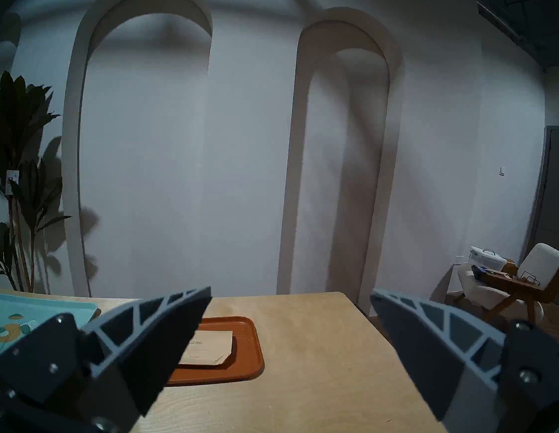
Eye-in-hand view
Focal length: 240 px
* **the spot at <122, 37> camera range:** 128 centimetres.
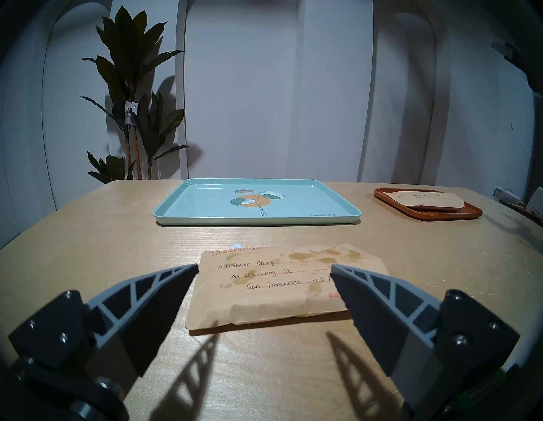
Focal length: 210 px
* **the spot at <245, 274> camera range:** 18 centimetres.
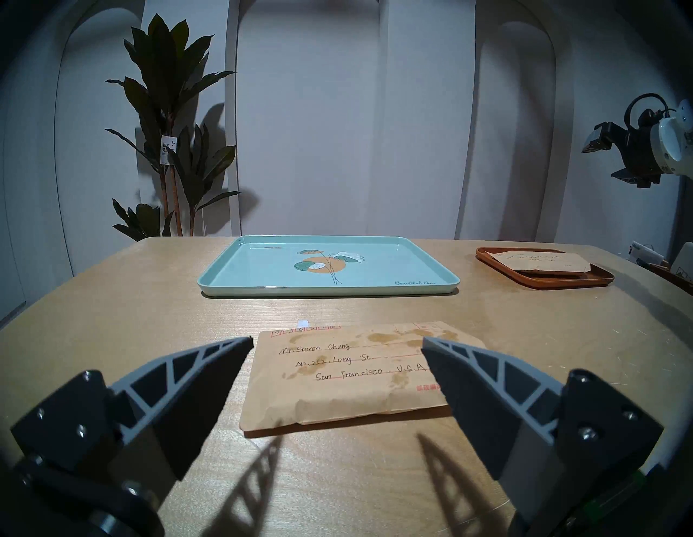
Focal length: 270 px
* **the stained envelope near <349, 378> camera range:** 17 centimetres.
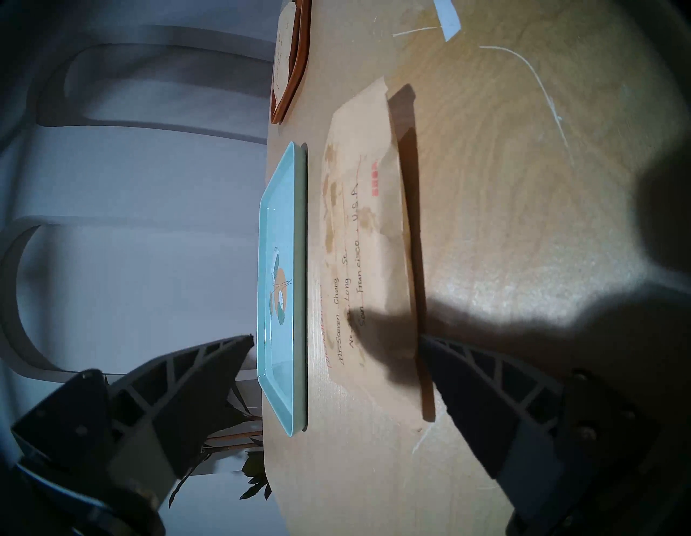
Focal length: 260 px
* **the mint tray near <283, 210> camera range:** 37 centimetres.
